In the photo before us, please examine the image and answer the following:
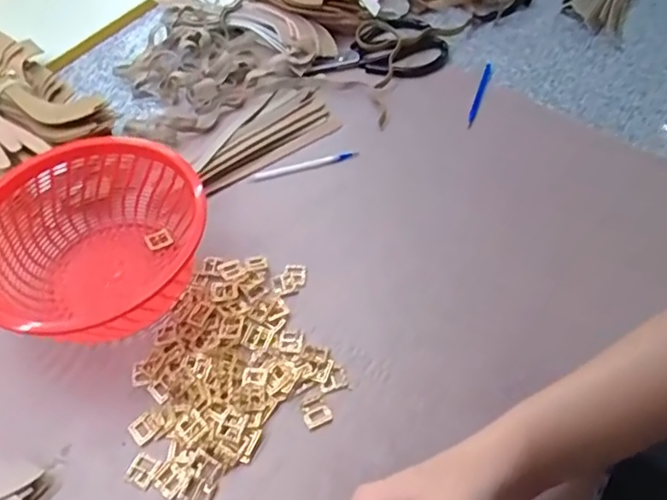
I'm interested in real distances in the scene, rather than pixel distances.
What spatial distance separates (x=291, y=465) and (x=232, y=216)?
23.4 centimetres

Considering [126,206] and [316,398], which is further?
[126,206]

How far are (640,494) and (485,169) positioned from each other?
323 millimetres

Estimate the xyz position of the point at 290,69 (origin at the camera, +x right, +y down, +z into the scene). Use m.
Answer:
(-0.047, -0.200, 0.632)

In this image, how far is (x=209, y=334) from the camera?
1.495ft

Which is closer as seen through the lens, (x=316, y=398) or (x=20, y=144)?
(x=316, y=398)

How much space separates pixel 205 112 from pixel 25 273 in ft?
0.78

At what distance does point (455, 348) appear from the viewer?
1.483 feet

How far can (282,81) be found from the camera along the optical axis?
619 millimetres

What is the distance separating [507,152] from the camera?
0.58 m

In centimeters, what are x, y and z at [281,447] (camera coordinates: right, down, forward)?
(-3.7, 14.1, 40.8)

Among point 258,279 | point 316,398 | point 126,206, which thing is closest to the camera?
point 316,398

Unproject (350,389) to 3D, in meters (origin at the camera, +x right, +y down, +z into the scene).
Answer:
(0.013, 0.105, 0.431)

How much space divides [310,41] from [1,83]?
32.3 cm

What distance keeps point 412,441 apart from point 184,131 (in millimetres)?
383

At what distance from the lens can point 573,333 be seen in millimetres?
452

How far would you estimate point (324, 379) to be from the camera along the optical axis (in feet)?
1.42

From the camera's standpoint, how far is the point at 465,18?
687 mm

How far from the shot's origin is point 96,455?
411 millimetres

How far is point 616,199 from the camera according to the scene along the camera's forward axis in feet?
1.78

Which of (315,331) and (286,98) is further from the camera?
(286,98)

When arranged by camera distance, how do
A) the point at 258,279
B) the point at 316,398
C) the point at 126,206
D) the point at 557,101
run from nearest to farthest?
the point at 316,398 → the point at 258,279 → the point at 126,206 → the point at 557,101

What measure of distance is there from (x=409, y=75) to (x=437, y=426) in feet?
1.29
